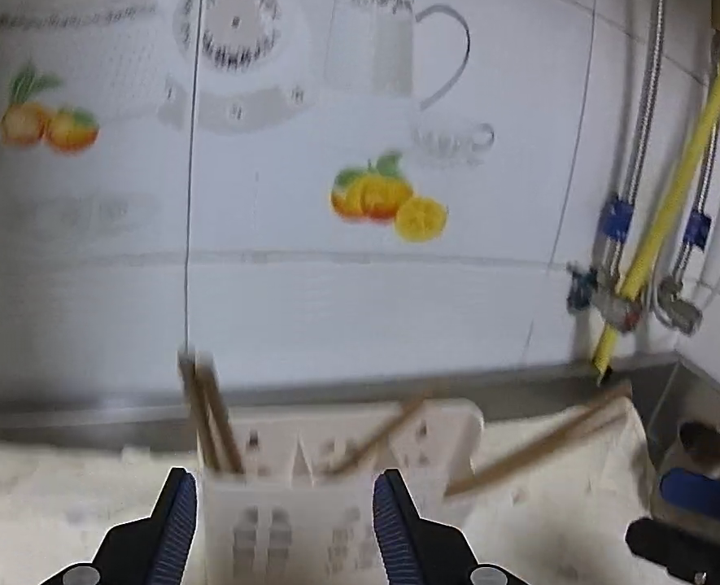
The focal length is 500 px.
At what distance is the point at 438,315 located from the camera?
0.433m

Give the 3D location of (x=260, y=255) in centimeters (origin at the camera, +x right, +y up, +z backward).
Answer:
(-7.0, 2.6, -35.0)

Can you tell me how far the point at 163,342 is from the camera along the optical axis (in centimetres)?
34.6

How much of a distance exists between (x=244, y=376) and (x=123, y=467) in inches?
4.69

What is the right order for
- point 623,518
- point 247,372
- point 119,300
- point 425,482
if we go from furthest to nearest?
point 623,518 > point 247,372 > point 119,300 > point 425,482

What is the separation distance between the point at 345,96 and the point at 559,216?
0.234m

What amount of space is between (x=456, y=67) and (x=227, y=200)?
7.75 inches

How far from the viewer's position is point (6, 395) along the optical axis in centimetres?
30.7

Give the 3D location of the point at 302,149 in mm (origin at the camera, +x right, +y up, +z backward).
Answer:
(-37, 98, -332)

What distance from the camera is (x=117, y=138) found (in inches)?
11.02

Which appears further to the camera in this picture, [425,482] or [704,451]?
[704,451]

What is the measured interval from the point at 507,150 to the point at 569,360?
0.262m

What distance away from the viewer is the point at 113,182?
0.949 ft

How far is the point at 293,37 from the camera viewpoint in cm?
29.8

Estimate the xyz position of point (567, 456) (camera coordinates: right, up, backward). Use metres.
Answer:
(0.242, -0.177, -0.516)

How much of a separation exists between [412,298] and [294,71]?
0.203 metres

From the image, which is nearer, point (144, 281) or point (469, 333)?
point (144, 281)

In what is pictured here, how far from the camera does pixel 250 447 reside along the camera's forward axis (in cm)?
31.0

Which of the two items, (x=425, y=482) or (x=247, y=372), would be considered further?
(x=247, y=372)

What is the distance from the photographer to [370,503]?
279mm

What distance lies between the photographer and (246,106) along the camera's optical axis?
1.001ft

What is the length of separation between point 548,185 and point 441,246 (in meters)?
0.122

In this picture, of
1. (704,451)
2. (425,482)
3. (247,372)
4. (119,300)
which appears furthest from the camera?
(704,451)
